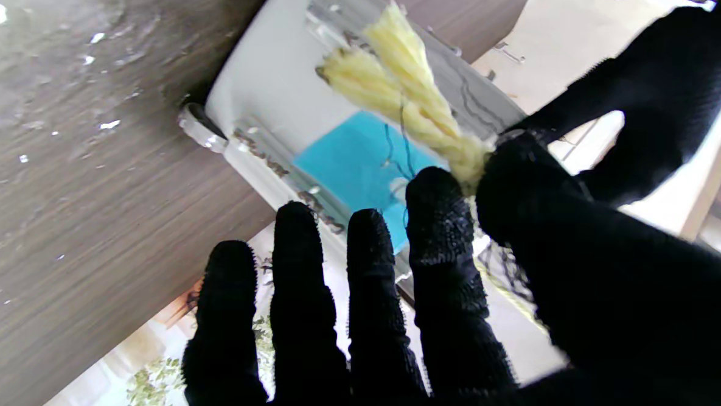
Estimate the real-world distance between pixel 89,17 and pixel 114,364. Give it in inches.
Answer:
roughly 21.1in
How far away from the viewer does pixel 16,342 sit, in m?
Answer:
roughly 0.370m
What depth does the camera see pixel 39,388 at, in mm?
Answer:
roughly 455mm
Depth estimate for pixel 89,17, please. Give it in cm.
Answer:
roughly 22.9cm
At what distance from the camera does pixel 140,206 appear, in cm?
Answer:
roughly 39.4cm
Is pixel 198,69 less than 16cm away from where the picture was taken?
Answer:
no
